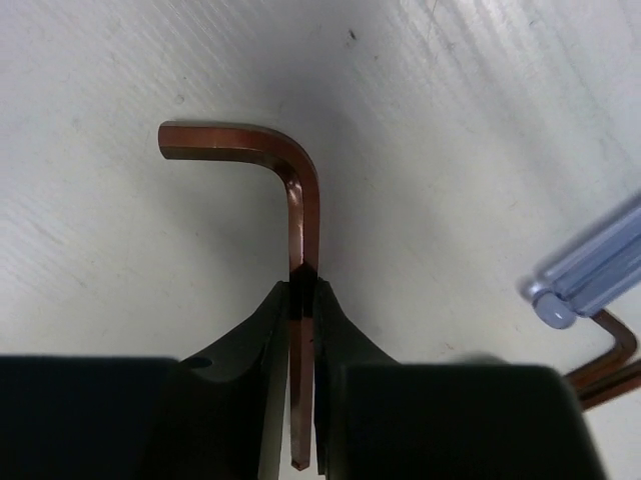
The range from the camera to pixel (18, 66) is 11.5 centimeters.
Comparing pixel (86, 324) and pixel (94, 187), the smaller distance from the camera belongs to pixel (94, 187).
The distance from the camera to pixel (499, 15) is 9.8 centimeters.
Along the camera's viewing axis, pixel (222, 358) is 7.6 centimeters out.
The range from the camera to pixel (27, 32) is 10.9 centimeters.
From the viewpoint of this photo, pixel (11, 335) is 18.7 centimeters away.
